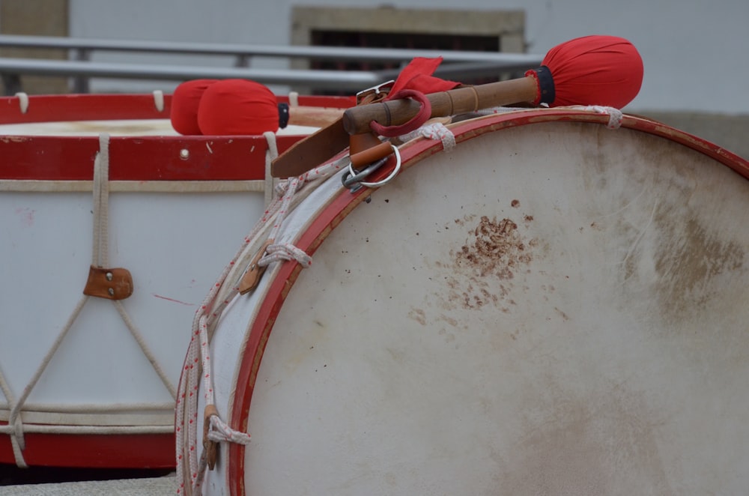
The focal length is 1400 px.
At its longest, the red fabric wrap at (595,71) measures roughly eleven centimetres.
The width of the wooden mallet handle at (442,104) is two centimetres.
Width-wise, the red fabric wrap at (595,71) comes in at seven centimetres.
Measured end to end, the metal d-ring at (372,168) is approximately five centimetres.
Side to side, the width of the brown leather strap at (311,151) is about three centimetres.
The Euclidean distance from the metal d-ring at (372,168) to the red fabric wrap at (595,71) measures twenty-seven centimetres.
